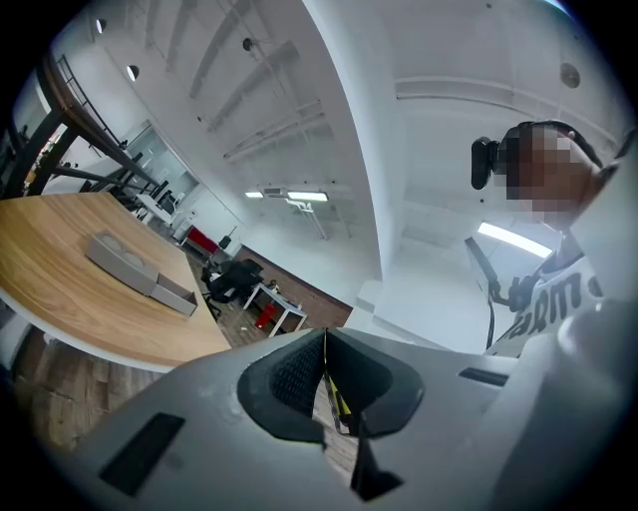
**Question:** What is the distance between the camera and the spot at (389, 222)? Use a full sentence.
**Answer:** The picture puts the spot at (389, 222) at a depth of 2.04 metres.

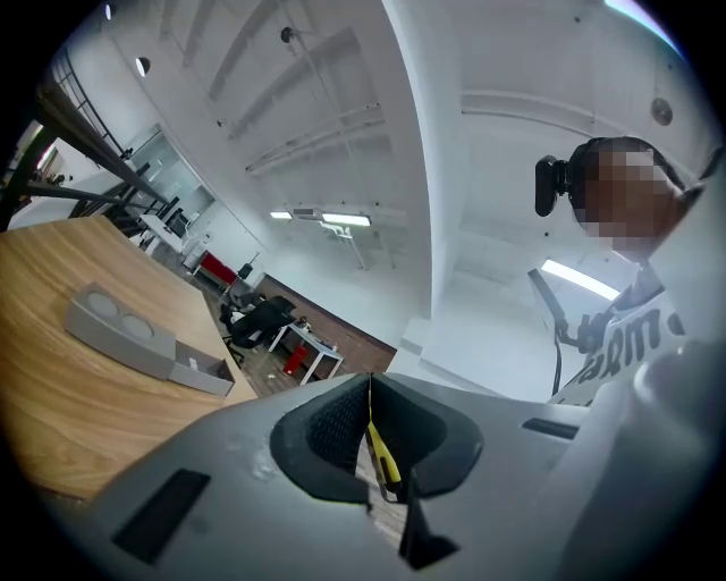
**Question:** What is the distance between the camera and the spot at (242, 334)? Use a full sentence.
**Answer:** The picture puts the spot at (242, 334) at a depth of 1.55 metres.

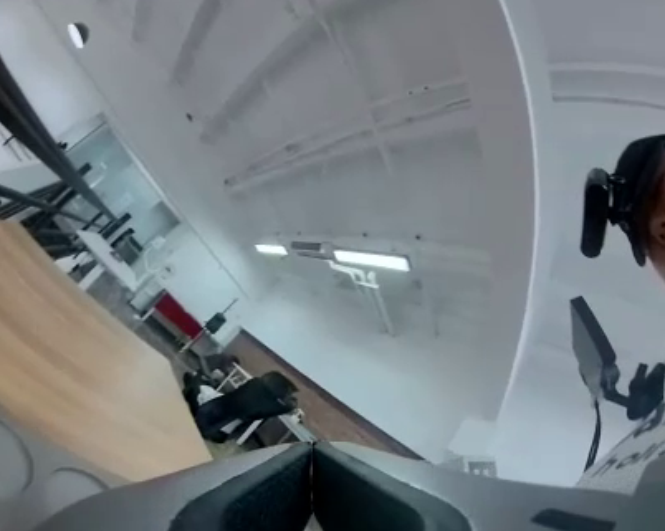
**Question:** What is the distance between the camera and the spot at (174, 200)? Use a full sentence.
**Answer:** The picture puts the spot at (174, 200) at a depth of 5.03 metres.

